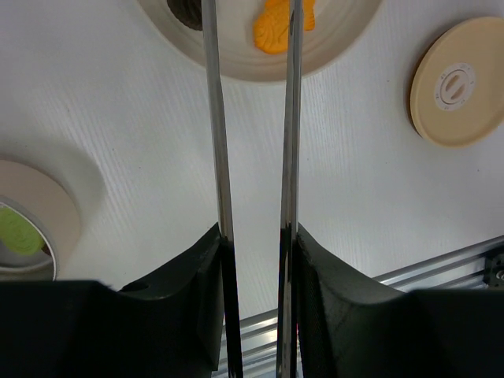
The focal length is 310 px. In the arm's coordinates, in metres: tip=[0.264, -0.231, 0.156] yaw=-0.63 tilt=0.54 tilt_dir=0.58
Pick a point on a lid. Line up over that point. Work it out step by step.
Lid: pixel (457, 88)
Where the gripper would land: (228, 155)
Error right in the picture ≈ 0.215 m
Error up in the picture ≈ 0.054 m
Picture right, in the arm's axes = (cos(yaw), sin(yaw)) = (cos(-0.63), sin(-0.63)) = (0.808, -0.589)
Picture up, in the arm's axes = (-sin(yaw), cos(yaw)) = (0.589, 0.808)
Move = error right × picture right + error up × picture up = 0.215 × (0.808, -0.589) + 0.054 × (0.589, 0.808) = (0.206, -0.083) m
Target = tip + move = (0.264, -0.231) + (0.206, -0.083) = (0.470, -0.314) m
Length of the move = √(0.206² + (-0.083)²) = 0.222 m
Lined up before moving (within 0.02 m)? 0.222 ≥ 0.02, so no
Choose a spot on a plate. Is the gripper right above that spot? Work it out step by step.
Plate: pixel (342, 20)
Where the gripper would land: (228, 155)
Error right in the picture ≈ 0.095 m
Error up in the picture ≈ 0.109 m
Picture right, in the arm's axes = (cos(yaw), sin(yaw)) = (cos(-0.63), sin(-0.63)) = (0.808, -0.589)
Picture up, in the arm's axes = (-sin(yaw), cos(yaw)) = (0.589, 0.808)
Move = error right × picture right + error up × picture up = 0.095 × (0.808, -0.589) + 0.109 × (0.589, 0.808) = (0.141, 0.032) m
Target = tip + move = (0.264, -0.231) + (0.141, 0.032) = (0.405, -0.199) m
Length of the move = √(0.141² + 0.032²) = 0.145 m
Lined up (within 0.02 m)? 0.145 ≥ 0.02, so no
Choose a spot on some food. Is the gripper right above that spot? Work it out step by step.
Food: pixel (272, 24)
Where the gripper would land: (228, 155)
Error right in the picture ≈ 0.036 m
Error up in the picture ≈ 0.104 m
Picture right, in the arm's axes = (cos(yaw), sin(yaw)) = (cos(-0.63), sin(-0.63)) = (0.808, -0.589)
Picture up, in the arm's axes = (-sin(yaw), cos(yaw)) = (0.589, 0.808)
Move = error right × picture right + error up × picture up = 0.036 × (0.808, -0.589) + 0.104 × (0.589, 0.808) = (0.090, 0.063) m
Target = tip + move = (0.264, -0.231) + (0.090, 0.063) = (0.354, -0.168) m
Length of the move = √(0.090² + 0.063²) = 0.110 m
Lined up (within 0.02 m)? 0.110 ≥ 0.02, so no
